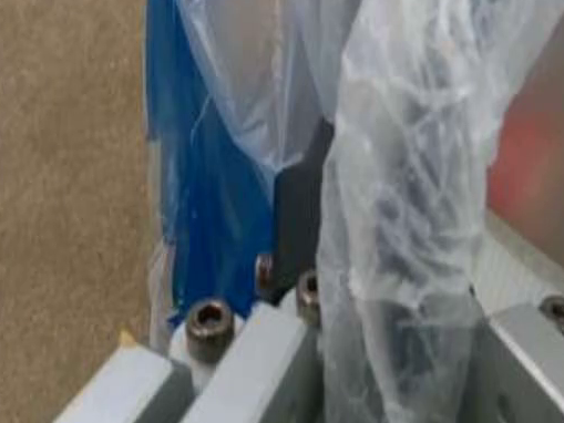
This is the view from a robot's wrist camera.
<question>please estimate depth for the surface at [258, 400]</question>
<answer>0.079 meters</answer>
<question>Let me check the distance from the surface at [229, 370] to the surface at [380, 322].</question>
<answer>0.025 meters</answer>
<question>How much distance separates the camera from the surface at [75, 145]?</question>
<answer>0.458 meters</answer>
<question>I'd like the distance from the camera to the surface at [380, 322].</question>
<answer>0.090 meters</answer>
<question>Of the surface at [53, 351] and the surface at [229, 370], which has the smaller depth?</question>
<answer>The surface at [229, 370]</answer>
